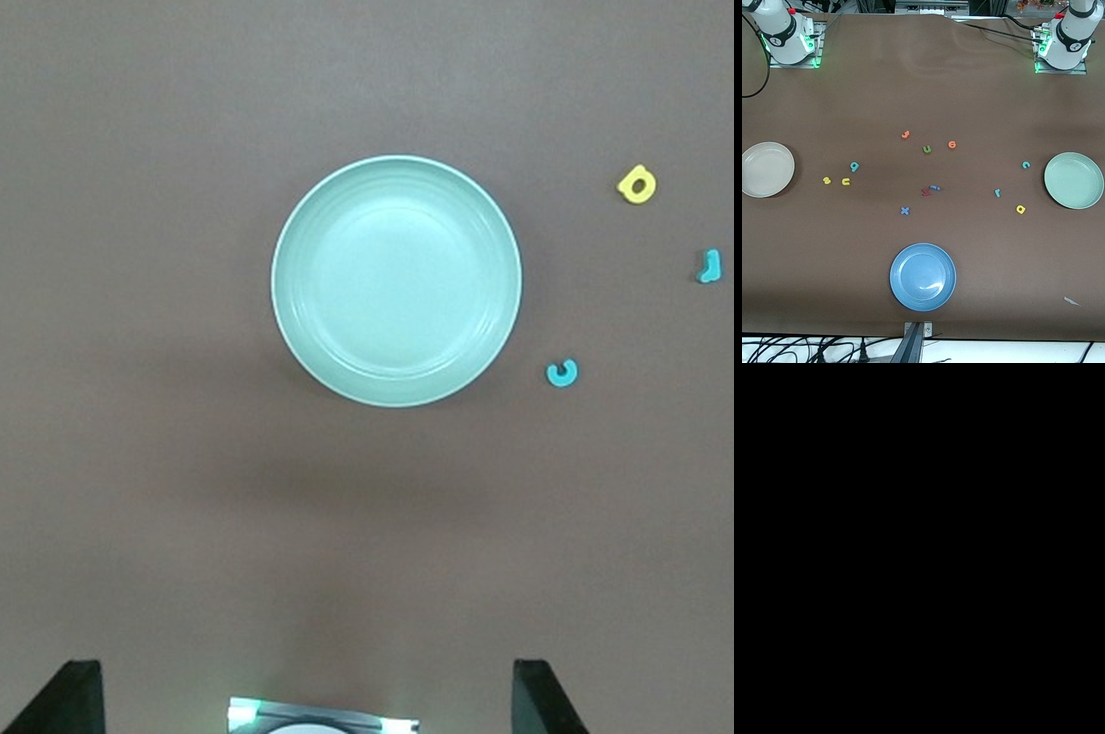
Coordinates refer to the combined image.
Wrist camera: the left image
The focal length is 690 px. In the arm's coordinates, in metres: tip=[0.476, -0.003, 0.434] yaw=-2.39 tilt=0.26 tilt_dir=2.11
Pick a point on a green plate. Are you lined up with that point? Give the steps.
Green plate: at (395, 281)
Where the gripper would land: (368, 314)
Offset right in the image ≈ 0.022 m
Offset up in the image ≈ 0.026 m
Image right, in the arm's axes = (cos(yaw), sin(yaw)) = (cos(-2.39), sin(-2.39)) = (-0.731, -0.683)
Image up, in the arm's axes = (-sin(yaw), cos(yaw)) = (0.683, -0.731)
Move = offset right × image right + offset up × image up = 0.022 × (-0.731, -0.683) + 0.026 × (0.683, -0.731) = (0.002, -0.034) m
Target = tip + move = (0.476, -0.003) + (0.002, -0.034) = (0.478, -0.037) m
Length of the move = √(0.002² + (-0.034)²) = 0.034 m
Lined up (within 0.02 m)? 0.034 ≥ 0.02, so no
